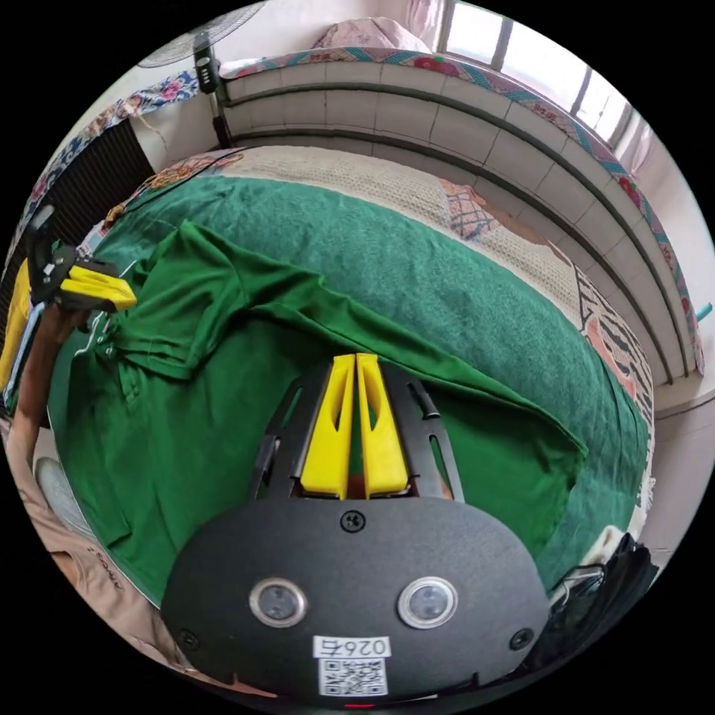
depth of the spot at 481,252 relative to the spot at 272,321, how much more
Around 0.10 m deeper.
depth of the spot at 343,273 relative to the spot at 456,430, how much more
Around 0.07 m deeper.
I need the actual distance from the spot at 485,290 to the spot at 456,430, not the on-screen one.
Around 0.22 m.
